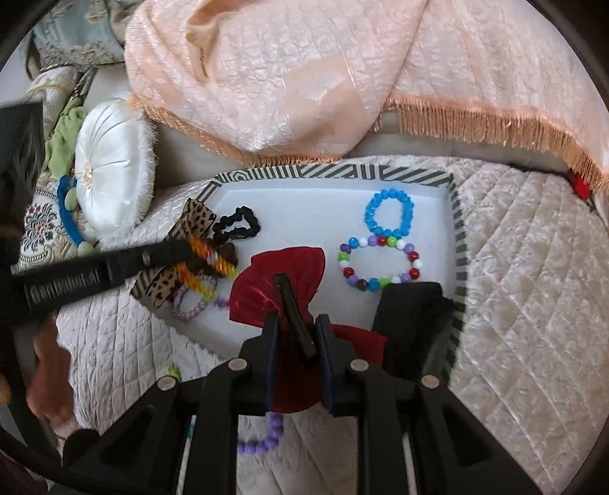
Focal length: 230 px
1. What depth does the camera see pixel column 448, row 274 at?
16.2cm
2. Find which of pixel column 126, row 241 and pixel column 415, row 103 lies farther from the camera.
pixel column 126, row 241
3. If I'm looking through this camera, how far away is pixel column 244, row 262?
25.0cm
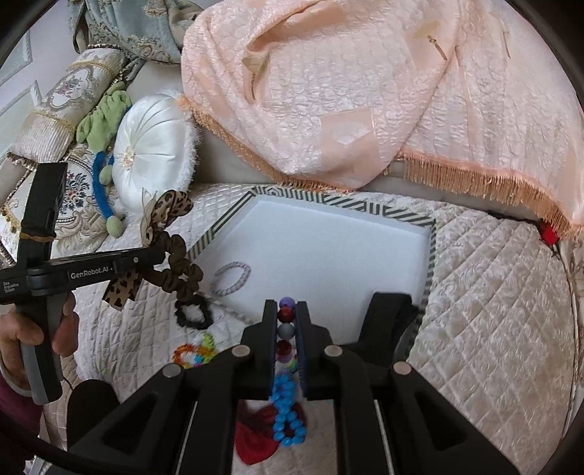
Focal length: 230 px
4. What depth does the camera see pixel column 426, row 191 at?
32.9cm
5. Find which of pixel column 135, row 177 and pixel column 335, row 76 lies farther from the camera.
pixel column 135, row 177
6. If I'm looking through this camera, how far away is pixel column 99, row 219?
55.3cm
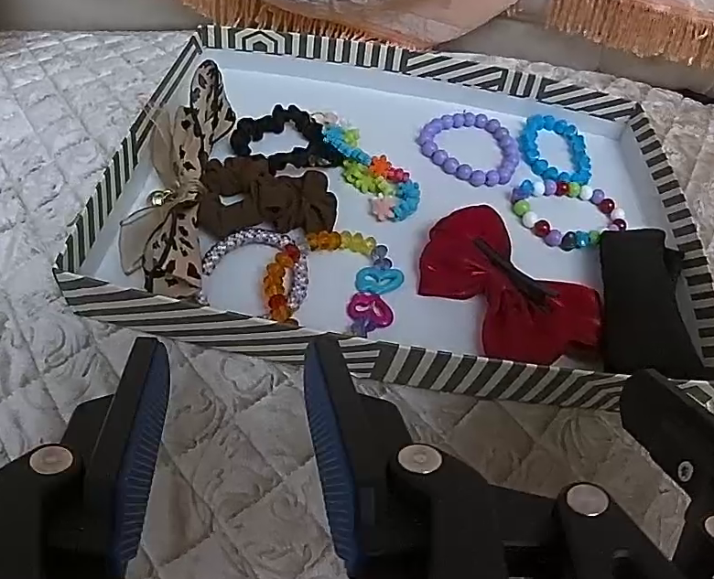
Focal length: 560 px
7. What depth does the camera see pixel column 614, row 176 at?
36.4cm
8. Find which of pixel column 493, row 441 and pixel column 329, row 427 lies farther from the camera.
pixel column 493, row 441
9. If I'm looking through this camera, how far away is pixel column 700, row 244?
28.6cm
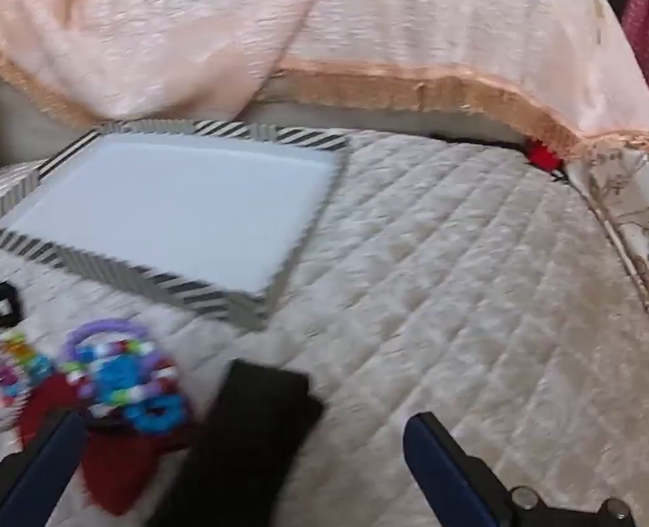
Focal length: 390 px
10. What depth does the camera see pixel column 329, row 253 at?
31.8cm
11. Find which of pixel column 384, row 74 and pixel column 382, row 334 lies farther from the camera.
pixel column 384, row 74
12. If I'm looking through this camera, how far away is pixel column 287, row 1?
34.5cm
